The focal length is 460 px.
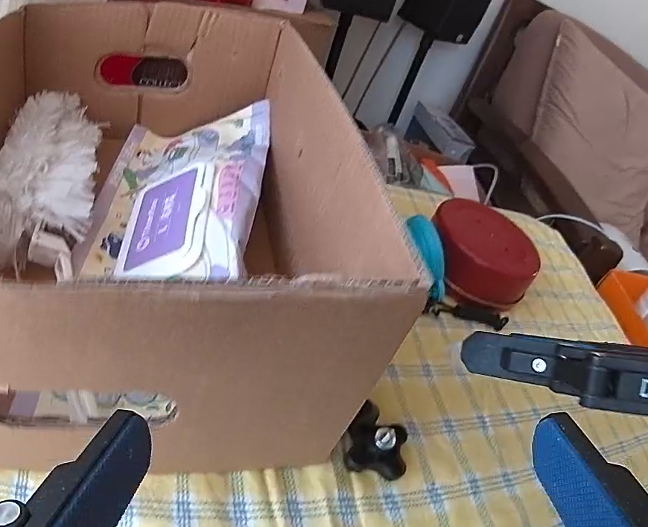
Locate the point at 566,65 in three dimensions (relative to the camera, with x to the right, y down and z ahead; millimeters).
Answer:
(596, -499, 956)

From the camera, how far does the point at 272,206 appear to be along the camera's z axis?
0.36m

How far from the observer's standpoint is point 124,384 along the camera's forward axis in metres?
0.14

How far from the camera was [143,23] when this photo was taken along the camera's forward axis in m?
0.35

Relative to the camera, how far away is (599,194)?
1.03 meters

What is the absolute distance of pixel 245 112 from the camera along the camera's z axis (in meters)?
0.41

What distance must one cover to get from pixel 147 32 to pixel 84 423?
0.34 meters

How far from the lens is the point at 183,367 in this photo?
144 mm

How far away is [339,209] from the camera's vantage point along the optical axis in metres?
0.23

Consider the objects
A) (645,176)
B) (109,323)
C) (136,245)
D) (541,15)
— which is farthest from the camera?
(645,176)

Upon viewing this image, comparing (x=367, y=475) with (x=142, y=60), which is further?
(x=142, y=60)

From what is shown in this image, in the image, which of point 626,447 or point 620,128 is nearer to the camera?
point 626,447

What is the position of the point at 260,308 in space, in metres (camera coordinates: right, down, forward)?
(-0.019, 0.013, 0.133)

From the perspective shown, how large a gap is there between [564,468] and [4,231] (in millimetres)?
304

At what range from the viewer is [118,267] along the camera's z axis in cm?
28.2

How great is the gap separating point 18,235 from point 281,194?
19.0 cm

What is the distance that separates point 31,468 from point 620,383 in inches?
10.21

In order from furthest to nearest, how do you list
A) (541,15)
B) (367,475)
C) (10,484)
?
(541,15) → (367,475) → (10,484)

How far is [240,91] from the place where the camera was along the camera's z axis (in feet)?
1.35

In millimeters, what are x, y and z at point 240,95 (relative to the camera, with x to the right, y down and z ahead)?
(-80, -160, 416)

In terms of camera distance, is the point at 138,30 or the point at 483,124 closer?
the point at 138,30

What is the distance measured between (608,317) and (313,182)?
1.321 feet

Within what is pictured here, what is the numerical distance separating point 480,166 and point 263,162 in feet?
2.62
